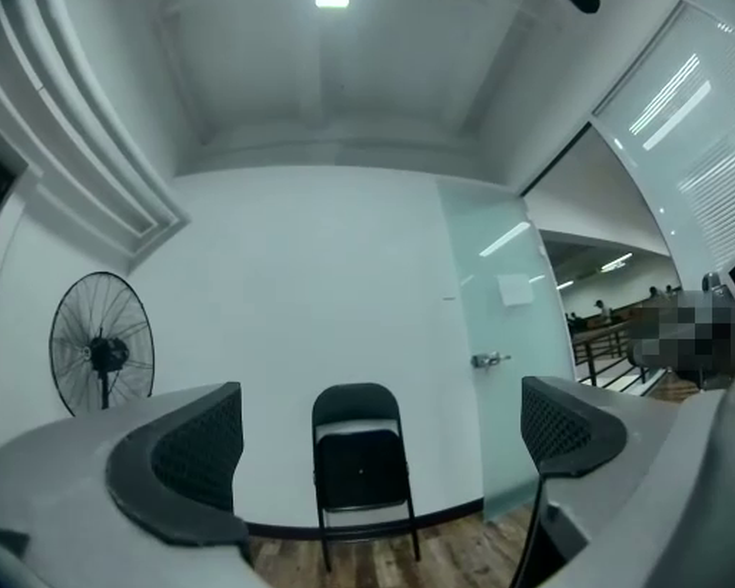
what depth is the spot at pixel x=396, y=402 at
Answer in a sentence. From the lens, the spot at pixel x=396, y=402 is about 1.10 meters away.
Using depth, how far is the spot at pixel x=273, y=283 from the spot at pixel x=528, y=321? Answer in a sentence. A straight line from the spot at pixel x=273, y=283 to the spot at pixel x=528, y=321 would be 1.69 meters long.
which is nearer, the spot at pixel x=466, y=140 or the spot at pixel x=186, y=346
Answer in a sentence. Of the spot at pixel x=466, y=140 and the spot at pixel x=186, y=346, nearest the camera position is the spot at pixel x=186, y=346.
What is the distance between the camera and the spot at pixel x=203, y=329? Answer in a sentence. The distance from the camera to the spot at pixel x=203, y=329 is 1.14 meters.
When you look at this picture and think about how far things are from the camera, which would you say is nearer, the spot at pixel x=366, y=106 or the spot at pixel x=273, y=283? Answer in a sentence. Checking the spot at pixel x=366, y=106 against the spot at pixel x=273, y=283, the one with less depth is the spot at pixel x=273, y=283.
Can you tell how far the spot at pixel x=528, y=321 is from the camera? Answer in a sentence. From the lens, the spot at pixel x=528, y=321 is about 1.28 meters away.
